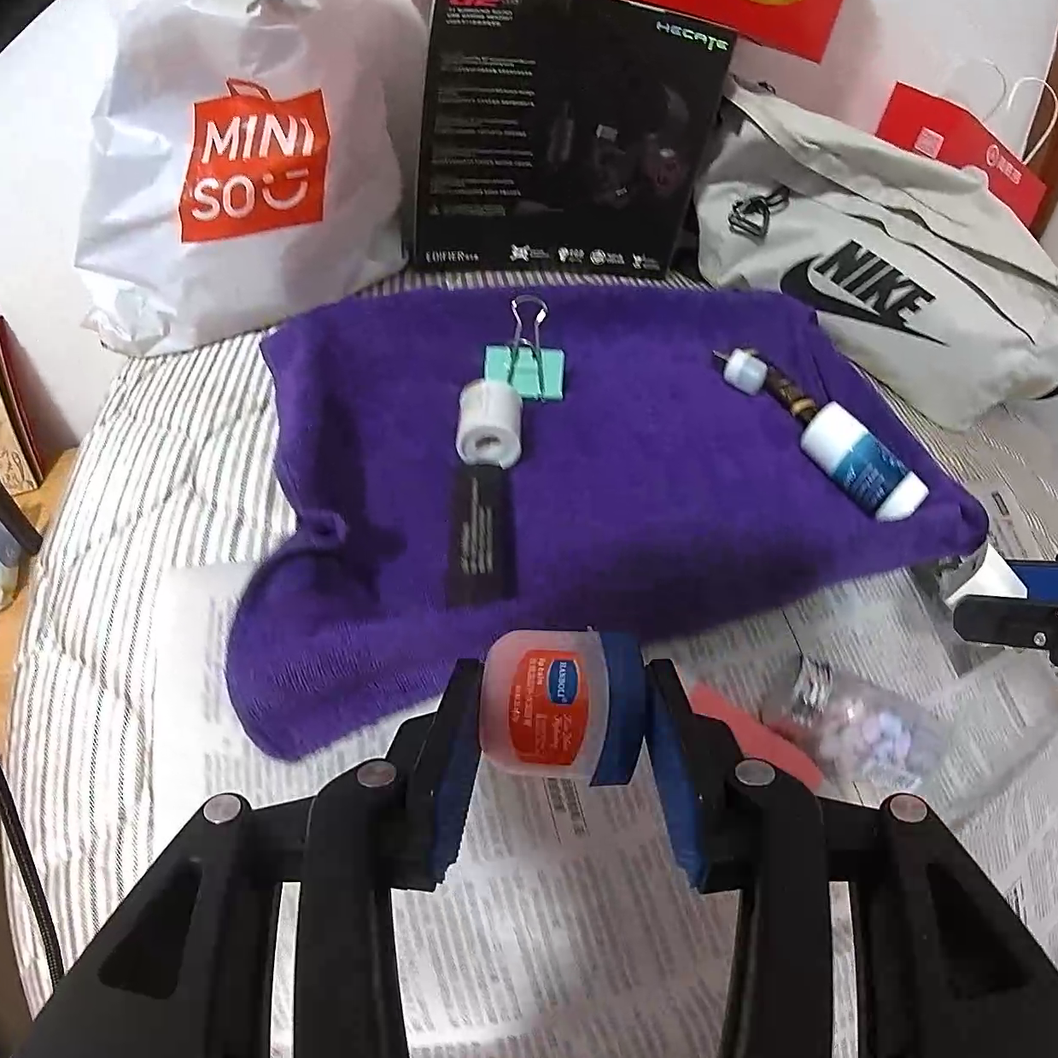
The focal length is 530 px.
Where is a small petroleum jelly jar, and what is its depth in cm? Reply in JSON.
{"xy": [564, 697], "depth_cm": 10.7}
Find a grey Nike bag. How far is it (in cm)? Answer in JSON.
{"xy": [920, 273], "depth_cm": 29.9}
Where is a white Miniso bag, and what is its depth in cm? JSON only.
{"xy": [241, 200], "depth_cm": 19.8}
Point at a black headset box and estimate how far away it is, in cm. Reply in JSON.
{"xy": [569, 108], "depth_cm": 26.7}
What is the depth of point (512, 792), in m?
0.165
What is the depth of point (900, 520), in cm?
22.2
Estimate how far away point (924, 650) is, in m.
0.224
